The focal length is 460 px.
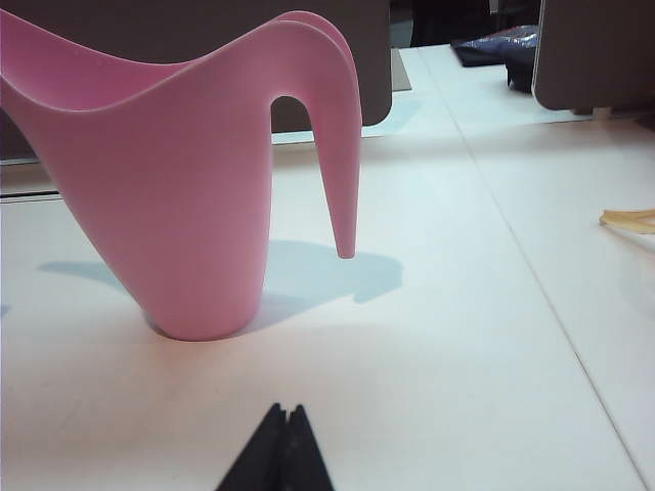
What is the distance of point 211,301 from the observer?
335mm

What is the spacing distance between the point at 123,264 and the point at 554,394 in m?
0.291

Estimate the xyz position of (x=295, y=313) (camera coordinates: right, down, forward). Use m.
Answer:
(-0.031, 0.056, 0.375)

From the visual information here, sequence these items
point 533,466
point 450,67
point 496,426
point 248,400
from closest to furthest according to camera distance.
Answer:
point 533,466 → point 496,426 → point 248,400 → point 450,67

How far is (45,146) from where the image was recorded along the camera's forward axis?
0.270 metres

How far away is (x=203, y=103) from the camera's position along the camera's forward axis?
0.836ft

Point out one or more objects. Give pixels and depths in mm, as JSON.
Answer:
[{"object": "pale yellowish scrap", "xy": [628, 218], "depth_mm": 427}]

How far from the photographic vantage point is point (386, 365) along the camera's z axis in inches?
12.51

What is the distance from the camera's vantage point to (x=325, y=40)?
261mm

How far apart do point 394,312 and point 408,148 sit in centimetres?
35.9

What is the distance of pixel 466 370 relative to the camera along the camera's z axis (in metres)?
0.307

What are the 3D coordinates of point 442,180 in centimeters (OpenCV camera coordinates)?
(13.2, -7.7, 56.1)

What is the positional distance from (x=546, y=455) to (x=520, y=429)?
19mm

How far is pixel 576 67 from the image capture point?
24.95 inches

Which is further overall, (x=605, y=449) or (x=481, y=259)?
(x=481, y=259)

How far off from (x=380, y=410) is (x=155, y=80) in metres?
0.276

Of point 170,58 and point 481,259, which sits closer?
point 481,259

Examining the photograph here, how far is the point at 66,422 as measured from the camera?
30.3 cm
